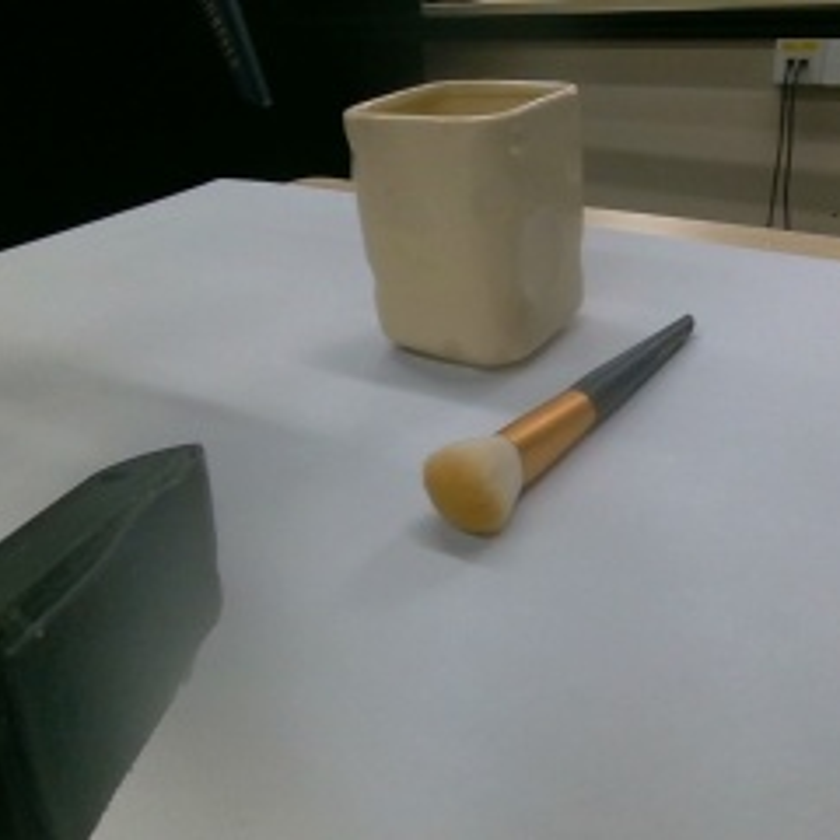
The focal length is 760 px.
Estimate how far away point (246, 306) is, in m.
0.427
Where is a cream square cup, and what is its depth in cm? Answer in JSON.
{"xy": [467, 148], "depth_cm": 28.3}
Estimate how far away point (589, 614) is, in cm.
21.2
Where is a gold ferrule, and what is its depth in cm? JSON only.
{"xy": [547, 428], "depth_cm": 26.7}
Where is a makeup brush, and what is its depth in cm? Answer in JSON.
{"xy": [481, 470], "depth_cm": 23.3}
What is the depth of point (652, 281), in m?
0.415
